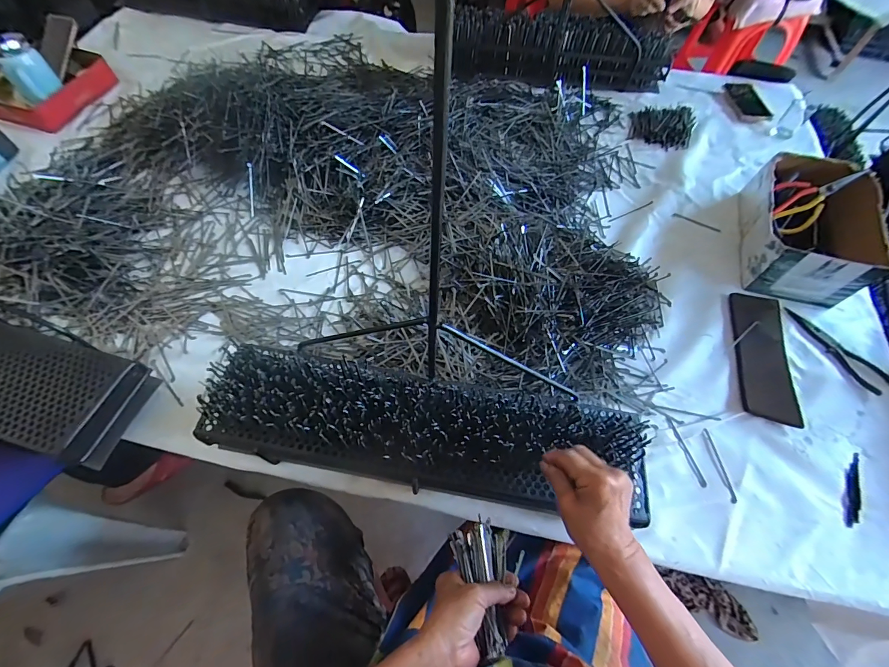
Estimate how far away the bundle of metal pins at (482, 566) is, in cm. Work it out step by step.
Opposite edges: (469, 522), (504, 655)
Real size ≈ 15.4 cm
Size in pixels = √((504 - 469)² + (655 - 522)²) = 138 px
Focal length ≈ 380 px
Depth = focal length × real size / size in pixels = 380 × 15.4 / 138 = 42.4 cm
